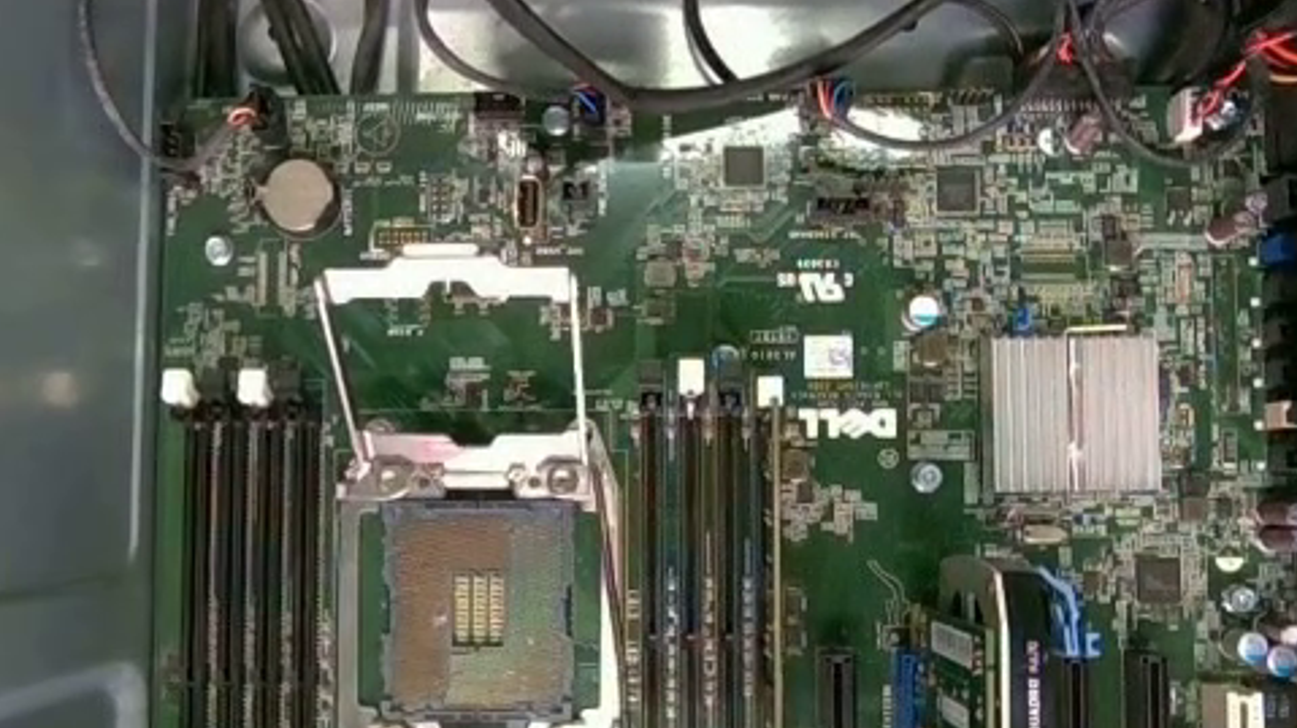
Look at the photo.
**Question:** Say the depth of the finned heat sink near x=1079, y=415. Use inches.
**Answer:** 11.0 in

**Question:** What's the minimum gripper opening that fits around the finned heat sink near x=1079, y=415 (inches)?
**Answer:** 1.8 in

